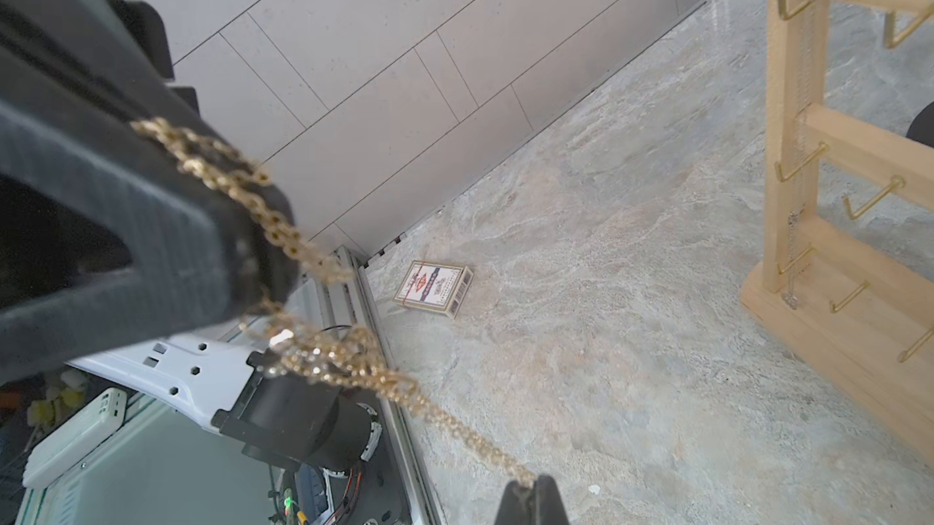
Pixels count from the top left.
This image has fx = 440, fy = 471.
Quick one: is the small printed box under 3 cm wide? Write 1 for yes and 0 for no.
0

